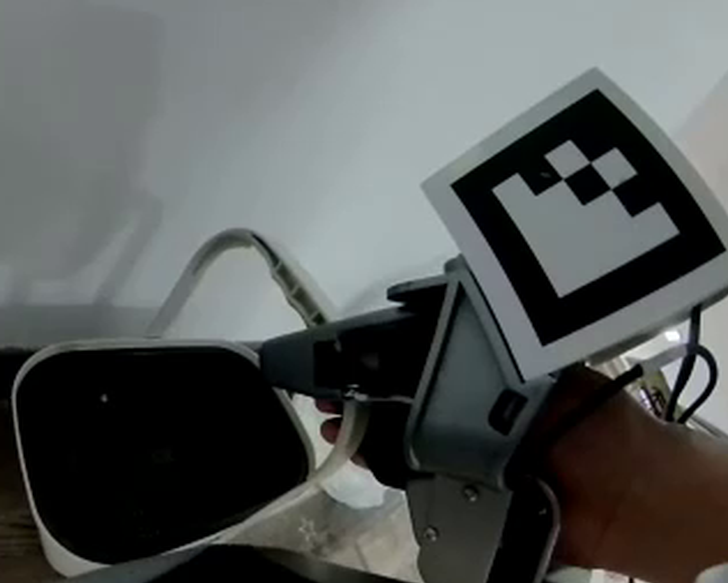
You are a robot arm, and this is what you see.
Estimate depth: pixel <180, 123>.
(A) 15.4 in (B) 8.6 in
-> B
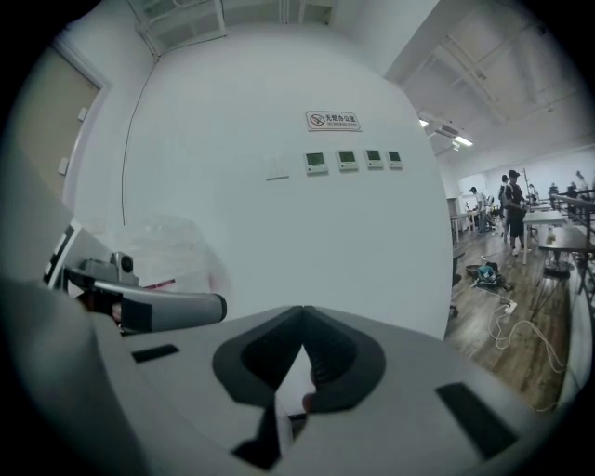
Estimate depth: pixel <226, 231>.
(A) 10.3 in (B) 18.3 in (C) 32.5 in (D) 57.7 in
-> B
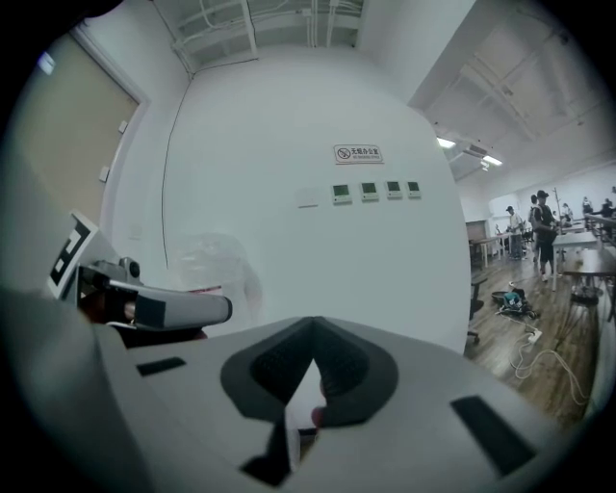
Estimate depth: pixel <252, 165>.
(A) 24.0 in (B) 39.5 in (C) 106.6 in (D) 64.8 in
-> A
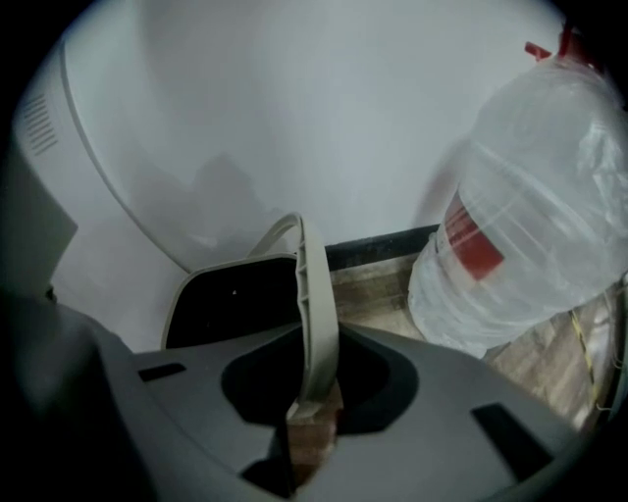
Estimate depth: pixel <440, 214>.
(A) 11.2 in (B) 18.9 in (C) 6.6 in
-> A
